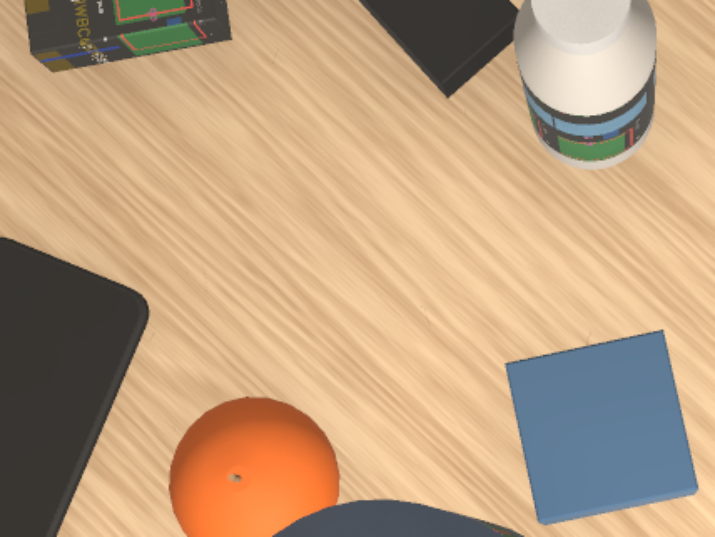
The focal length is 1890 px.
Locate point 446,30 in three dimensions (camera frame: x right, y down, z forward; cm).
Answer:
(3.3, -8.7, 69.6)

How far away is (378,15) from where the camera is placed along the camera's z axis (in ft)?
2.311

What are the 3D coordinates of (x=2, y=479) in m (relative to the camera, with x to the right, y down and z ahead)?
(-0.133, 0.079, 0.710)

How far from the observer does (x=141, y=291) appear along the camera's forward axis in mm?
722

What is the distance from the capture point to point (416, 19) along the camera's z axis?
27.51 inches

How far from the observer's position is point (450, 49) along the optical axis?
695mm

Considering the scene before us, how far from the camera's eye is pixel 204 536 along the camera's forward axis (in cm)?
65.7

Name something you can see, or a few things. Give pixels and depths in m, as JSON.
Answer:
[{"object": "block", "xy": [602, 429], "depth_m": 0.634}, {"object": "bottle", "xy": [587, 59], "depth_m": 0.583}]

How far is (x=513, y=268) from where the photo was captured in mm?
702

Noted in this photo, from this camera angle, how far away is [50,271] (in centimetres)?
72.0

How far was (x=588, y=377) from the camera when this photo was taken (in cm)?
63.7
